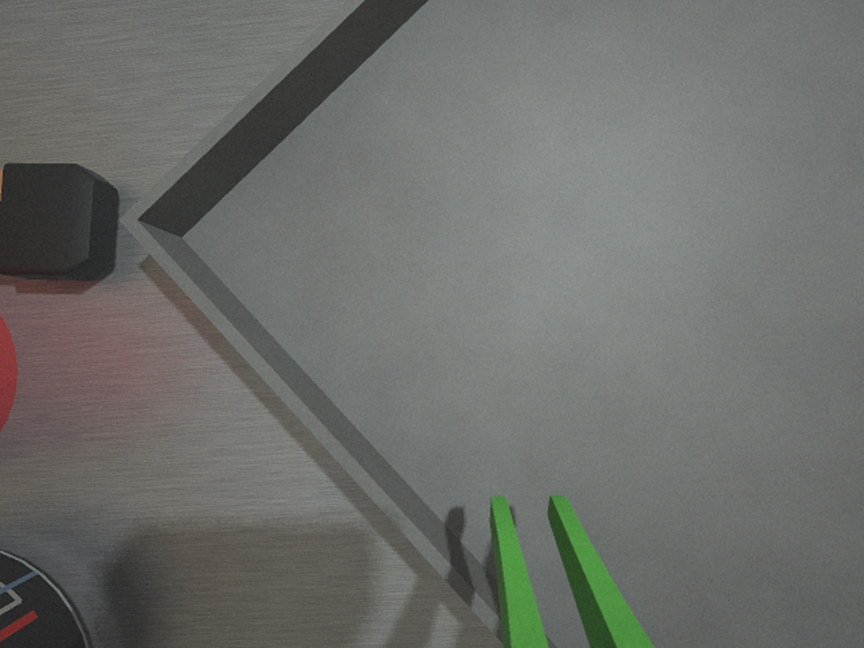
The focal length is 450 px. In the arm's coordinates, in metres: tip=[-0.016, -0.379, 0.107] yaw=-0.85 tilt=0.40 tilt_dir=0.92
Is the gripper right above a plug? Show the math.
Plug: at (56, 222)
Where the gripper would land: (513, 475)
Gap right in the image ≈ -0.133 m
Gap up in the image ≈ 0.073 m
Image right, in the arm's axes = (cos(yaw), sin(yaw)) = (cos(-0.85), sin(-0.85)) = (0.660, -0.751)
Image up, in the arm's axes = (-sin(yaw), cos(yaw)) = (0.751, 0.660)
Move = gap right × image right + gap up × image up = -0.133 × (0.660, -0.751) + 0.073 × (0.751, 0.660) = (-0.033, 0.148) m
New position = tip + move = (-0.016, -0.379) + (-0.033, 0.148) = (-0.049, -0.231) m
Length of the move = √((-0.033)² + 0.148²) = 0.152 m
Lined up (within 0.02 m)? 0.152 ≥ 0.02, so no
